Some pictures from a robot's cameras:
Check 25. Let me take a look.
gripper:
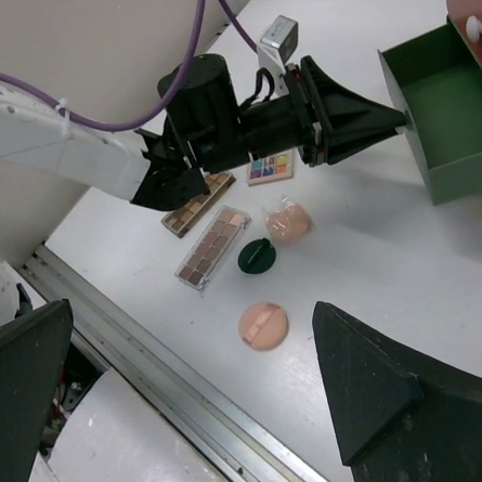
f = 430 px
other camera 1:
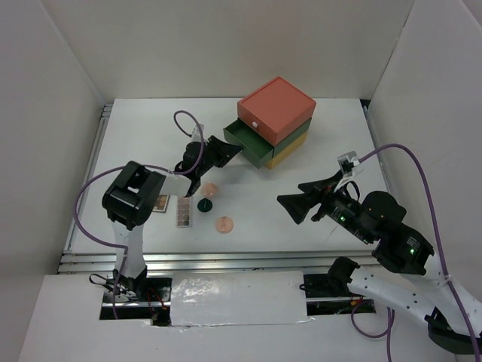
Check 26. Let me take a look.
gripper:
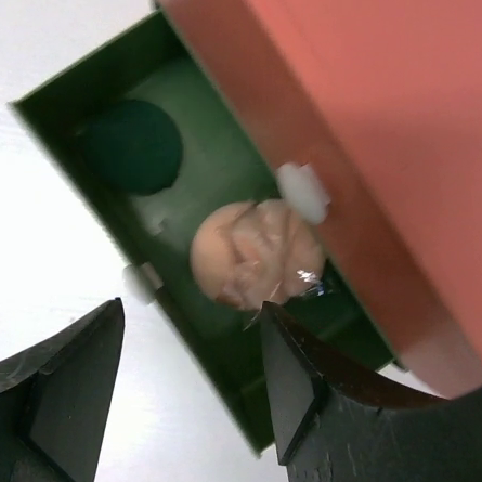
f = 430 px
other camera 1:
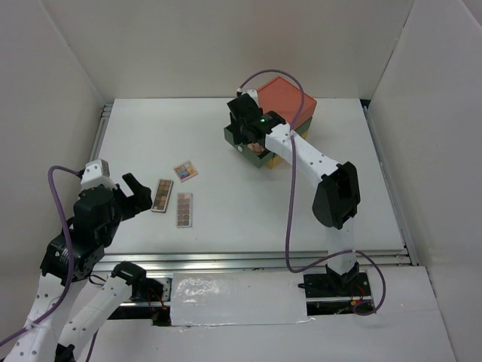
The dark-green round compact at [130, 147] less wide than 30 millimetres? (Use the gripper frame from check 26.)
no
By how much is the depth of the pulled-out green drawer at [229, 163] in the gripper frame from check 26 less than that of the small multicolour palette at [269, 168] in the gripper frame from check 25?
390 millimetres
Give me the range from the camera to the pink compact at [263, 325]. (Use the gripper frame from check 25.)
approximately 503 millimetres
